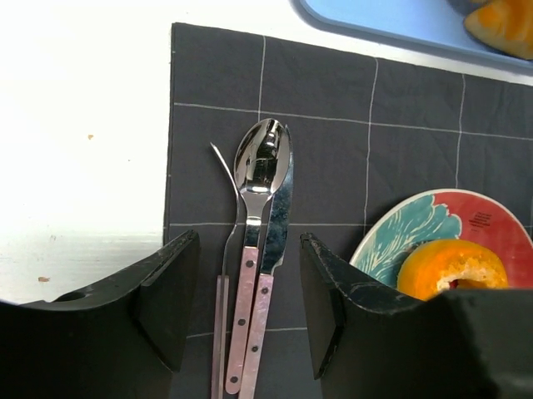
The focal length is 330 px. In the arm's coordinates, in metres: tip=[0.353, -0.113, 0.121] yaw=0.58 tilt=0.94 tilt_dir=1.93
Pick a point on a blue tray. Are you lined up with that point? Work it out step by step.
Blue tray: at (428, 22)
Going straight down, the gripper lands at: (215, 227)
Offset right in the image ~ 0.185 m
Offset up in the image ~ 0.181 m
Image right, in the arm's axes = (cos(yaw), sin(yaw)) = (cos(0.58), sin(0.58)) = (0.836, 0.548)
Image up, in the arm's axes = (-sin(yaw), cos(yaw)) = (-0.548, 0.836)
Move = offset right * image right + offset up * image up = 0.185 * (0.836, 0.548) + 0.181 * (-0.548, 0.836) = (0.055, 0.253) m
Target = tip + move = (0.353, -0.113) + (0.055, 0.253) = (0.408, 0.140) m
Length of the move = sqrt(0.055**2 + 0.253**2) = 0.259 m
Lined up (within 0.02 m)? 0.259 >= 0.02, so no
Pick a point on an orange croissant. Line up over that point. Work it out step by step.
Orange croissant: at (502, 24)
Going straight down, the gripper lands at: (215, 227)
Offset right in the image ~ 0.241 m
Offset up in the image ~ 0.174 m
Image right, in the arm's axes = (cos(yaw), sin(yaw)) = (cos(0.58), sin(0.58)) = (0.836, 0.548)
Image up, in the arm's axes = (-sin(yaw), cos(yaw)) = (-0.548, 0.836)
Move = offset right * image right + offset up * image up = 0.241 * (0.836, 0.548) + 0.174 * (-0.548, 0.836) = (0.106, 0.278) m
Target = tip + move = (0.353, -0.113) + (0.106, 0.278) = (0.459, 0.165) m
Length of the move = sqrt(0.106**2 + 0.278**2) = 0.298 m
Lined up to begin with (within 0.02 m)? 0.298 >= 0.02, so no
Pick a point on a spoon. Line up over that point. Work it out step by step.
Spoon: at (261, 158)
Going straight down, the gripper lands at: (215, 227)
Offset right in the image ~ 0.027 m
Offset up in the image ~ 0.049 m
Image right, in the arm's axes = (cos(yaw), sin(yaw)) = (cos(0.58), sin(0.58)) = (0.836, 0.548)
Image up, in the arm's axes = (-sin(yaw), cos(yaw)) = (-0.548, 0.836)
Move = offset right * image right + offset up * image up = 0.027 * (0.836, 0.548) + 0.049 * (-0.548, 0.836) = (-0.004, 0.056) m
Target = tip + move = (0.353, -0.113) + (-0.004, 0.056) = (0.349, -0.057) m
Length of the move = sqrt((-0.004)**2 + 0.056**2) = 0.056 m
Lined up to begin with (within 0.02 m)? 0.056 >= 0.02, so no
